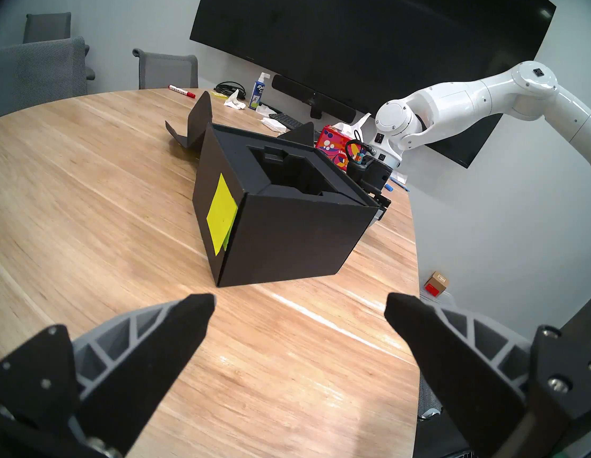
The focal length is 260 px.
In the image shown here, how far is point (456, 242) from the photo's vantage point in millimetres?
1478

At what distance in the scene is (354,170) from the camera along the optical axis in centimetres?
53.9

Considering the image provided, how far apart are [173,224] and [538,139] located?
1654 millimetres

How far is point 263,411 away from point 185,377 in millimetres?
86

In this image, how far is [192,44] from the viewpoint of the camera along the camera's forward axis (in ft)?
4.655

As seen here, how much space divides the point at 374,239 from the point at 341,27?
1.051 metres

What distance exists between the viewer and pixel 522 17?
0.778 meters

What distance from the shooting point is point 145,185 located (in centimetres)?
46.6

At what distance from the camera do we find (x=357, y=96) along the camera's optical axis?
1.200m

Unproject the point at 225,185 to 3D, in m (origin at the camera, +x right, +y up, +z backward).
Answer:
(-0.088, 0.055, -0.319)

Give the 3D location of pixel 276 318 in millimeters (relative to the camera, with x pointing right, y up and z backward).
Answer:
(-26, -123, -348)

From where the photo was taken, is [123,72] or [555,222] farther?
[123,72]

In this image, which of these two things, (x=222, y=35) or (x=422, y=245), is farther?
(x=422, y=245)

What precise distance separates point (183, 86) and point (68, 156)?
981mm

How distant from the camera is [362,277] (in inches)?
19.61

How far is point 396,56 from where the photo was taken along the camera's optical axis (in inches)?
42.02

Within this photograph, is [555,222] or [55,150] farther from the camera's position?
[555,222]

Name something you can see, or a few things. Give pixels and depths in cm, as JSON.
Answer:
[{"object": "yellow-green sticky note", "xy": [221, 214], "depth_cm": 32.3}, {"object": "box", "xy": [296, 239], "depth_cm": 35.3}]
